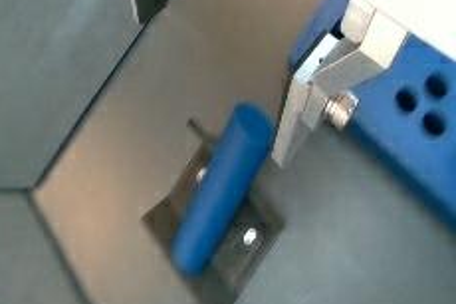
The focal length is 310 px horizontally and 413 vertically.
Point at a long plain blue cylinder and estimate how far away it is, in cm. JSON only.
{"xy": [244, 142], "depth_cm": 24.8}
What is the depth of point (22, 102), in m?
0.411
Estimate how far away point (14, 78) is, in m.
0.402
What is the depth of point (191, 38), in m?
0.413
